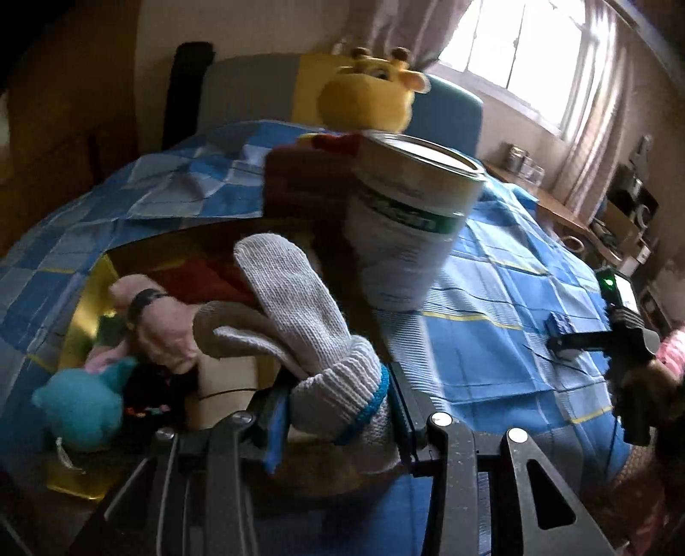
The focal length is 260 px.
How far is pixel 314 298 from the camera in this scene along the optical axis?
4.42 inches

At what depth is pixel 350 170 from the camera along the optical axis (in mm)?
263

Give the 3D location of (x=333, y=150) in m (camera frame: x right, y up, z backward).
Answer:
(-0.008, 0.191, -0.300)

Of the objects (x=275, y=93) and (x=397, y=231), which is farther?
(x=275, y=93)

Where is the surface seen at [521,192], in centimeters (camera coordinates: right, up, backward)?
(73.4, 43.2, -81.4)

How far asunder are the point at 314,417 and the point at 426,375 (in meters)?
0.166

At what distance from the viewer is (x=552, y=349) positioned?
0.932 ft

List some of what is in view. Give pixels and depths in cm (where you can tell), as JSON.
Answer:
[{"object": "gold-lined box", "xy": [90, 308]}, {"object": "pink toy", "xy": [158, 324], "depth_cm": 16.0}, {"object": "teal toy", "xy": [81, 406]}, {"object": "yellow plush giraffe", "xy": [367, 94], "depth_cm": 20.8}, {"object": "grey knitted glove", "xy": [295, 316], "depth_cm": 10.4}]

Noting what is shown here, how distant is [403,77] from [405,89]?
1.7cm

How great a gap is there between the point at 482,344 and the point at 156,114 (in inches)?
60.66

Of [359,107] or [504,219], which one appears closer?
[359,107]

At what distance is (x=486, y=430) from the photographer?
195 mm

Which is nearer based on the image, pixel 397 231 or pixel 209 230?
pixel 397 231

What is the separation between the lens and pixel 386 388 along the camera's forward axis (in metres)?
0.097

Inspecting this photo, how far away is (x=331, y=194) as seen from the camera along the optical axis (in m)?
0.276

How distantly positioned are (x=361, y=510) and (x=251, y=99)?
1.081 meters

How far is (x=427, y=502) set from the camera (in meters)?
0.147

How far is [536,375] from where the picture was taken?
0.810 ft
